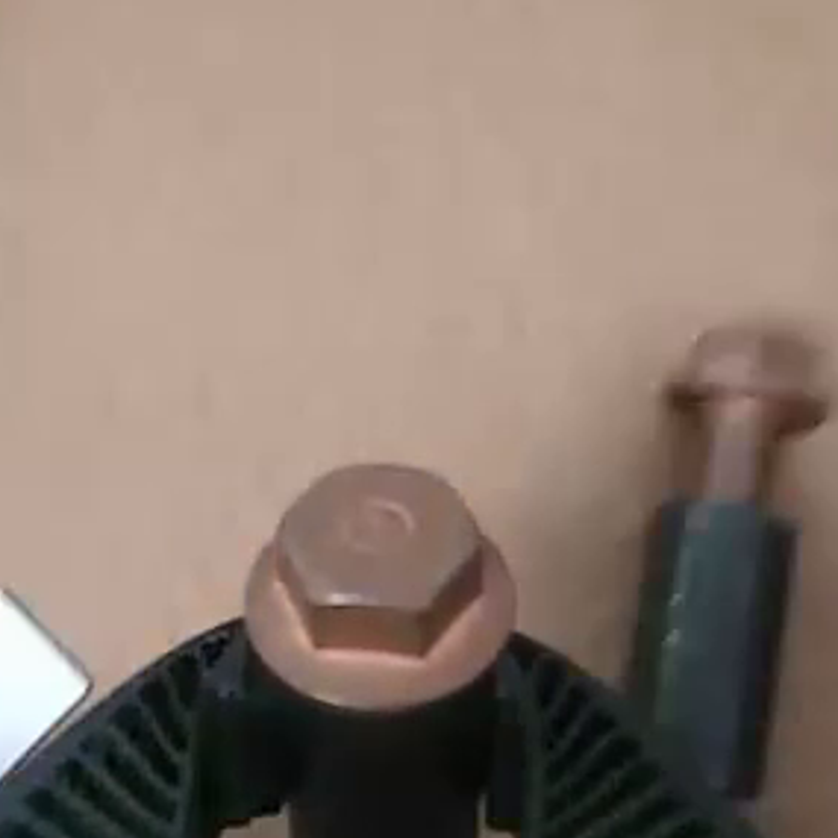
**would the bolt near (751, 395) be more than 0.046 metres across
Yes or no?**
No

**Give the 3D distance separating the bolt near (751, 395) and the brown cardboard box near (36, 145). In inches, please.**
About 4.4 inches, straight-line.

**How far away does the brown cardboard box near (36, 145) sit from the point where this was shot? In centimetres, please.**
20.2 centimetres.

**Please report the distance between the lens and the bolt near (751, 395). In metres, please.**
0.174 metres, roughly.

